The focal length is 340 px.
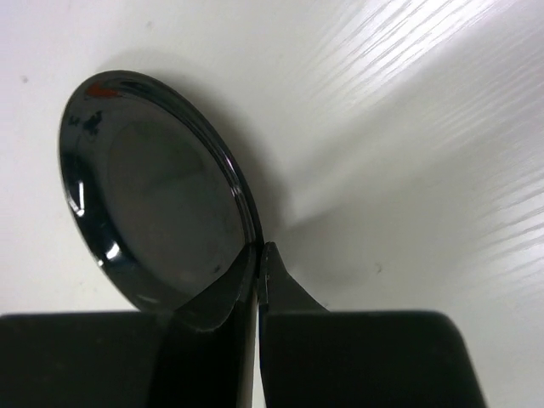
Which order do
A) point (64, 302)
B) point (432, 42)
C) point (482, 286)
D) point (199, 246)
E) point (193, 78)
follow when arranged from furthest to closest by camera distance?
point (64, 302) → point (199, 246) → point (193, 78) → point (482, 286) → point (432, 42)

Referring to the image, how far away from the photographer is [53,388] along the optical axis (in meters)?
0.03

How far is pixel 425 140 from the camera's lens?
12.1cm

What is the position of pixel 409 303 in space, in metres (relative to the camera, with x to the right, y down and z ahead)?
(0.061, 0.043, 0.149)

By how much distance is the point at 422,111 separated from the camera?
0.386 ft

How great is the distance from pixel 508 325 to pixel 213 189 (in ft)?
0.45

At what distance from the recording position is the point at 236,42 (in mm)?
139

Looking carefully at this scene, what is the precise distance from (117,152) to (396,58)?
0.487 ft

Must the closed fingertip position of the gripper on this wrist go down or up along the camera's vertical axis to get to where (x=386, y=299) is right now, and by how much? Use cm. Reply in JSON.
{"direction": "down", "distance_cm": 2.4}

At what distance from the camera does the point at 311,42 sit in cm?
12.5

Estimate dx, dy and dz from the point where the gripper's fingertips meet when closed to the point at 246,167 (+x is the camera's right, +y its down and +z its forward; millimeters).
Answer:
(-8, -38, 12)

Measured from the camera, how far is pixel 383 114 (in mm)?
124

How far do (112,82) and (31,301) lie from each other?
12.33 inches

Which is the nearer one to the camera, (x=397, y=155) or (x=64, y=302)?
(x=397, y=155)

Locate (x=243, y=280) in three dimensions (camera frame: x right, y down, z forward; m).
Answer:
(-0.009, 0.022, 0.098)

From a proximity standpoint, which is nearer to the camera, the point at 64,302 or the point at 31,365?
the point at 31,365

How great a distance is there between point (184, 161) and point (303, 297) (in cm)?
10.5

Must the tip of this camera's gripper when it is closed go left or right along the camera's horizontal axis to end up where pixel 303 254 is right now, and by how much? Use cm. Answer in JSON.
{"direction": "right", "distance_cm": 2.0}

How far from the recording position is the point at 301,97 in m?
0.14

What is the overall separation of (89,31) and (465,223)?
20.0cm

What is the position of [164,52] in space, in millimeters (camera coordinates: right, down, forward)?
(-51, -73, 157)

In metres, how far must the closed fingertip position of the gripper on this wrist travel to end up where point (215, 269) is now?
0.05

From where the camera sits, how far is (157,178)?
0.18m

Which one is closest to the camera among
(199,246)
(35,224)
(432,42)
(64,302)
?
(432,42)

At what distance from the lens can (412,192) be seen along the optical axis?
0.426ft

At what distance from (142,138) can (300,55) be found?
0.300 feet

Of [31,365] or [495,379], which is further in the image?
[495,379]
